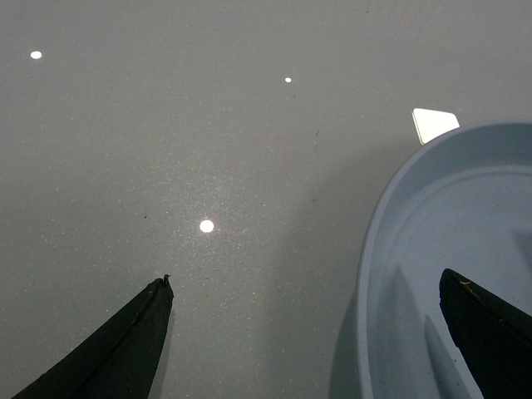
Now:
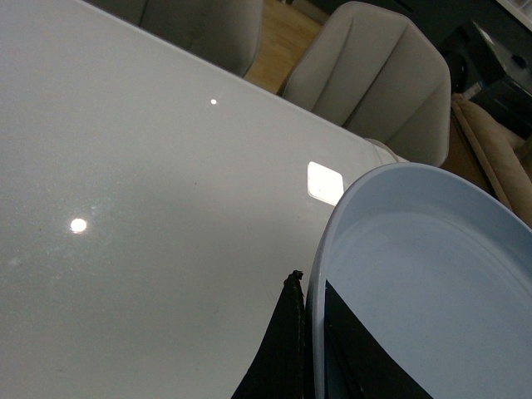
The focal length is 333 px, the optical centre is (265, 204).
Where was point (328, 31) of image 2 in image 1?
out of view
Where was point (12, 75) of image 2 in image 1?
out of view
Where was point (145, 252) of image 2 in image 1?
out of view
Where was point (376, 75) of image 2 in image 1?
out of view
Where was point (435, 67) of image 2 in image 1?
out of view
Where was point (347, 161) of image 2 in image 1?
out of view
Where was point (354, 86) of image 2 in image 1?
out of view
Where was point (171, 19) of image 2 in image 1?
out of view
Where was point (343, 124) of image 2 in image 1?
out of view
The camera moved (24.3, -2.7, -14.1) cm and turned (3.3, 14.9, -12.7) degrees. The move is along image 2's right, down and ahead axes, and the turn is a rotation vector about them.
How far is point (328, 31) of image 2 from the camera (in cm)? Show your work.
In image 1: out of view, so can't triangulate
Depth ≈ 70.3 cm
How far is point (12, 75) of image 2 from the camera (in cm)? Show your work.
In image 1: out of view, so can't triangulate
Depth ≈ 38.6 cm
